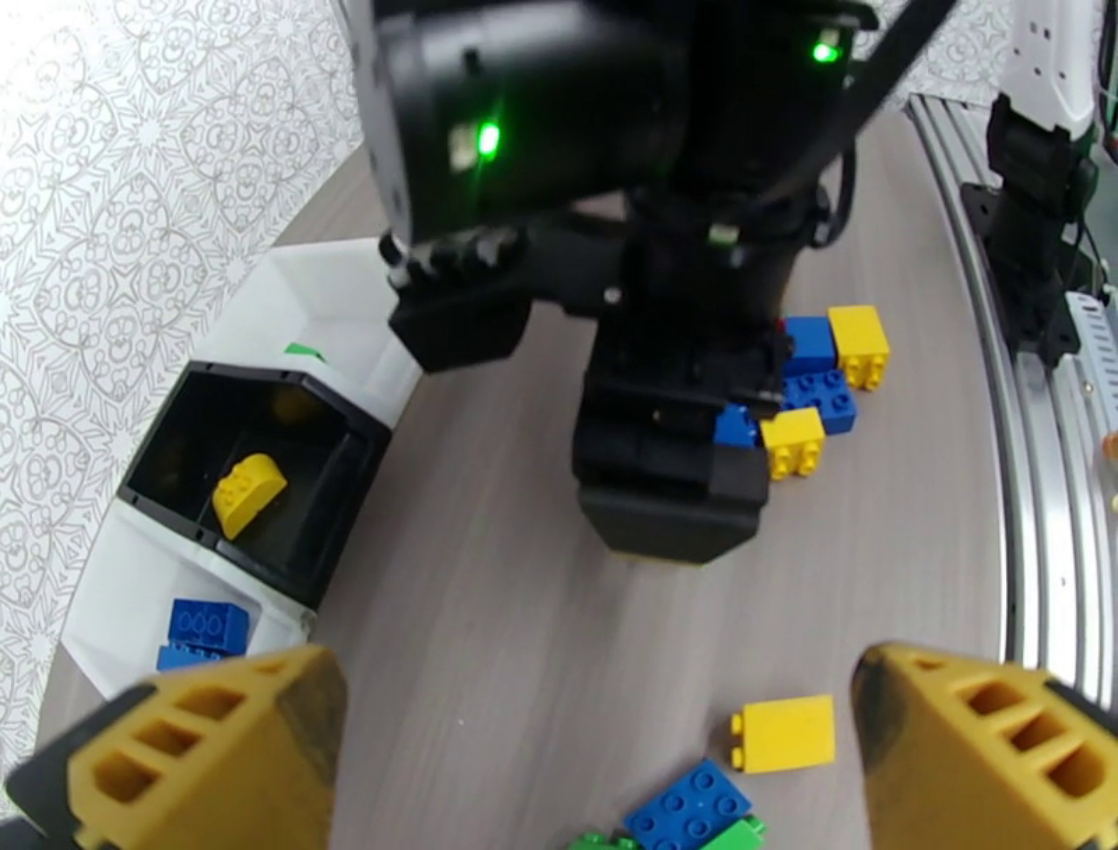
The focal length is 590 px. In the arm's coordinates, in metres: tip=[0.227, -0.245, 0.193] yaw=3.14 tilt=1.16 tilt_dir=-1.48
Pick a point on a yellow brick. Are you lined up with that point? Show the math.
Yellow brick: pixel (794, 438)
Going straight down, the gripper lands at: (672, 756)
Gap right in the picture ≈ 0.075 m
Gap up in the picture ≈ 0.145 m
Picture right, in the arm's axes = (cos(yaw), sin(yaw)) = (cos(3.14), sin(3.14)) = (-1.000, 0.002)
Picture up, in the arm's axes = (-sin(yaw), cos(yaw)) = (-0.002, -1.000)
Move = gap right · picture right + gap up · picture up = 0.075 · (-1.000, 0.002) + 0.145 · (-0.002, -1.000) = (-0.075, -0.145) m
New position = tip + move = (0.227, -0.245) + (-0.075, -0.145) = (0.152, -0.390) m
Distance to move = √((-0.075)² + (-0.145)²) = 0.163 m
Lined up (within 0.02 m)? 0.163 ≥ 0.02, so no
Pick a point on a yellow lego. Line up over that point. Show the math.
Yellow lego: pixel (786, 733)
Going straight down, the gripper lands at: (672, 756)
Gap right in the picture ≈ 0.050 m
Gap up in the picture ≈ 0.002 m
Picture right, in the arm's axes = (cos(yaw), sin(yaw)) = (cos(3.14), sin(3.14)) = (-1.000, 0.002)
Picture up, in the arm's axes = (-sin(yaw), cos(yaw)) = (-0.002, -1.000)
Move = gap right · picture right + gap up · picture up = 0.050 · (-1.000, 0.002) + 0.002 · (-0.002, -1.000) = (-0.050, -0.002) m
New position = tip + move = (0.227, -0.245) + (-0.050, -0.002) = (0.177, -0.247) m
Distance to move = √((-0.050)² + (-0.002)²) = 0.050 m
Already lined up (within 0.02 m)? 0.050 ≥ 0.02, so no
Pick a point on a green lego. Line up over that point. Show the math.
Green lego: pixel (746, 833)
Going straight down, the gripper lands at: (672, 756)
Gap right in the picture ≈ 0.031 m
Gap up in the picture ≈ -0.042 m
Picture right, in the arm's axes = (cos(yaw), sin(yaw)) = (cos(3.14), sin(3.14)) = (-1.000, 0.002)
Picture up, in the arm's axes = (-sin(yaw), cos(yaw)) = (-0.002, -1.000)
Move = gap right · picture right + gap up · picture up = 0.031 · (-1.000, 0.002) + (-0.042) · (-0.002, -1.000) = (-0.031, 0.042) m
New position = tip + move = (0.227, -0.245) + (-0.031, 0.042) = (0.196, -0.203) m
Distance to move = √((-0.031)² + 0.042²) = 0.052 m
Already lined up (within 0.02 m)? 0.052 ≥ 0.02, so no
